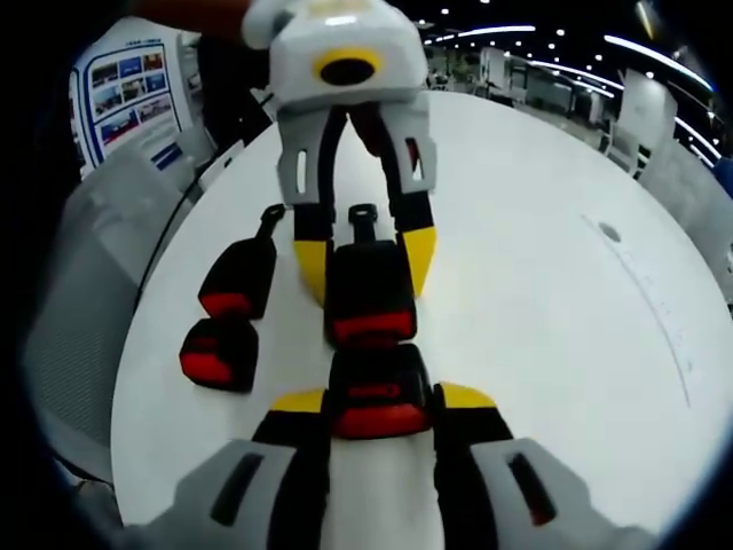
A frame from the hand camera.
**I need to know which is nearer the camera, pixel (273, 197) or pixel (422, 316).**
pixel (422, 316)

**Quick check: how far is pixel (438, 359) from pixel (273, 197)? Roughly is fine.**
272 millimetres

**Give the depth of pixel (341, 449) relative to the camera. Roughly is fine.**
105 millimetres

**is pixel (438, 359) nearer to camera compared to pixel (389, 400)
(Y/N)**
N

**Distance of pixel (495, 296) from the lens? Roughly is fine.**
162 millimetres

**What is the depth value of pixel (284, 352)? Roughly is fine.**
146 millimetres

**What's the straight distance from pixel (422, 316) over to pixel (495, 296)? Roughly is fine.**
59 millimetres

